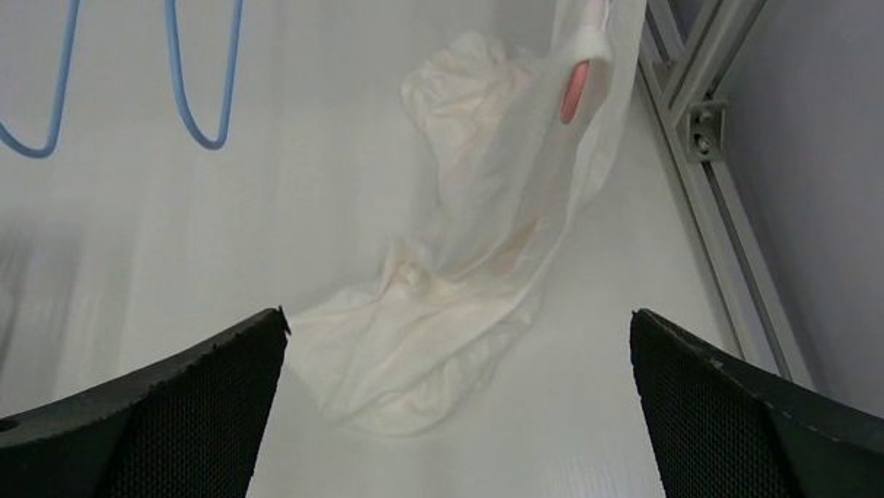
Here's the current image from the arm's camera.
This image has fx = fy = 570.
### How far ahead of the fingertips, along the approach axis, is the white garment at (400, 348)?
13.6 cm

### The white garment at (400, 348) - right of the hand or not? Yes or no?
no

